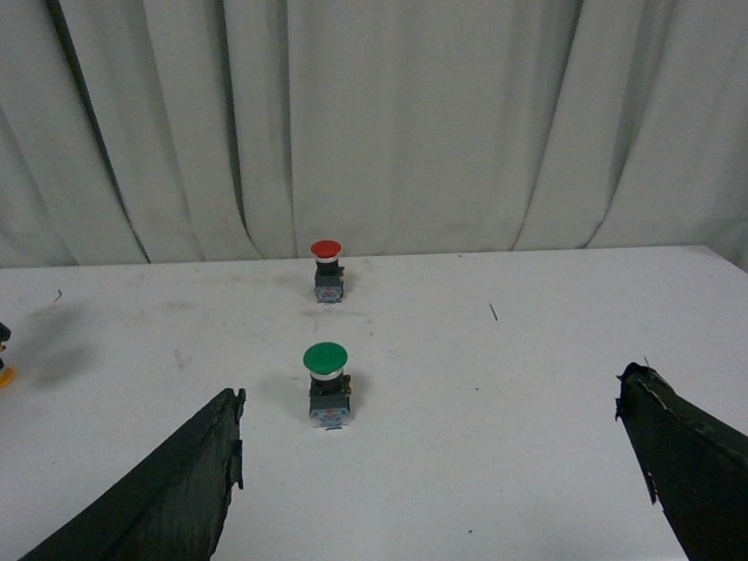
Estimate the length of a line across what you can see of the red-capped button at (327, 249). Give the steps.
Real size ≈ 3.7 cm
Opposite edges: (311, 249), (340, 249)
Size in pixels = 340 - 311 = 29 px
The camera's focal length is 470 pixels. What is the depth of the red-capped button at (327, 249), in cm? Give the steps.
Distance = focal length * real size / size in pixels = 470 * 3.7 / 29 = 60.0 cm
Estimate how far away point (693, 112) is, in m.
0.589
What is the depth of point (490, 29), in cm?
53.7
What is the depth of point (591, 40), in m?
0.534
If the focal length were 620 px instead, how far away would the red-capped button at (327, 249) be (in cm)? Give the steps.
Distance = focal length * real size / size in pixels = 620 * 3.7 / 29 = 79.1 cm
